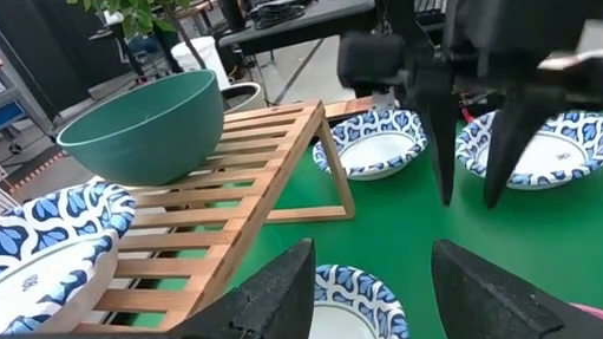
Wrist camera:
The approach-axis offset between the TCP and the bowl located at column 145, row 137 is 21.0 cm.
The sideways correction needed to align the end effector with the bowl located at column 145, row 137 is 17.0 cm to the left.
